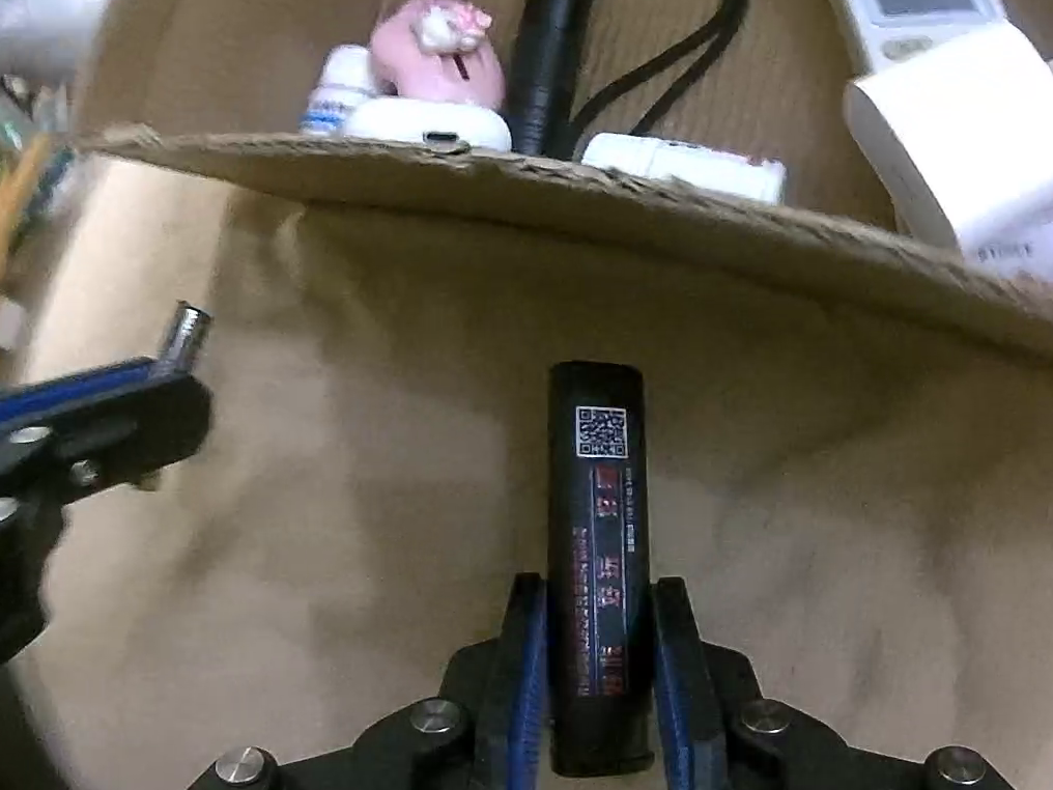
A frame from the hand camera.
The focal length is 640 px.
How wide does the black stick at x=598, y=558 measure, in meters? Close to 0.019 m.
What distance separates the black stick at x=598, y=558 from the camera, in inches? Its depth is about 4.5 in.
